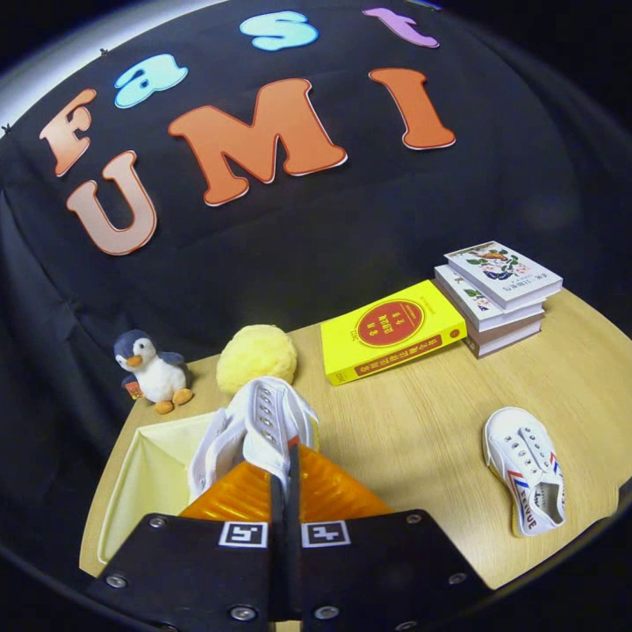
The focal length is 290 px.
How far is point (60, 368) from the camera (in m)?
0.84
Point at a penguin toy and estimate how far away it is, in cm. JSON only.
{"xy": [151, 368], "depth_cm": 59.4}
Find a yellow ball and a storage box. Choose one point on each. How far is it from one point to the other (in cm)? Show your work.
Yellow ball: at (256, 353), depth ≈ 50.4 cm
Storage box: at (149, 477), depth ≈ 32.0 cm
Offset across the image ≈ 23.6 cm
Depth offset = 50.4 - 32.0 = 18.4 cm
Straight-line distance = √(offset across the image² + depth offset²) = √(23.6² + 18.4²) = 29.9 cm
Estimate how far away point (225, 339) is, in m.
0.89
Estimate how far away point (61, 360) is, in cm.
84.2
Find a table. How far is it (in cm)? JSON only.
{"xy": [424, 412], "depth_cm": 38.1}
